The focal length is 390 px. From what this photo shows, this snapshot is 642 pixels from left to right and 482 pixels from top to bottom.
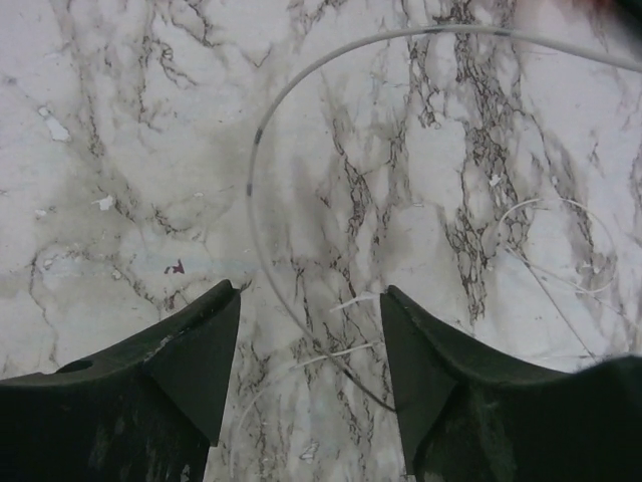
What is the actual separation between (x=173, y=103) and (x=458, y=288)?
190 millimetres

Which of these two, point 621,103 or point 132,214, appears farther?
point 621,103

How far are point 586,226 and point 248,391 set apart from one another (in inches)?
9.53

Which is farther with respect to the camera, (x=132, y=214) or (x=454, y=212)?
(x=454, y=212)

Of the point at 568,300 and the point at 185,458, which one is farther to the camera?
the point at 568,300

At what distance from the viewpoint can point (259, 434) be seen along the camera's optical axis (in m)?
0.196

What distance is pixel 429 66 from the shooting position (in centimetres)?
24.6

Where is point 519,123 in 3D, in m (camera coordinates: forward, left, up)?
(0.259, -0.129, 0.080)

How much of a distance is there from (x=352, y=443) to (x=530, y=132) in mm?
225

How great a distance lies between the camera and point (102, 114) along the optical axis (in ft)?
0.637

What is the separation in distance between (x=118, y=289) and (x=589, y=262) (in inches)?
11.27

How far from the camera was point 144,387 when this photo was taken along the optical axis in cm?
6.9

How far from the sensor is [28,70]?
0.616 ft

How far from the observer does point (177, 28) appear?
208mm

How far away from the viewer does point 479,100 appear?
0.829 feet

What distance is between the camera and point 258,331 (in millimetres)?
202

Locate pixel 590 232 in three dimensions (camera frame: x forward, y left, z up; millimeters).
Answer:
(264, -181, 8)
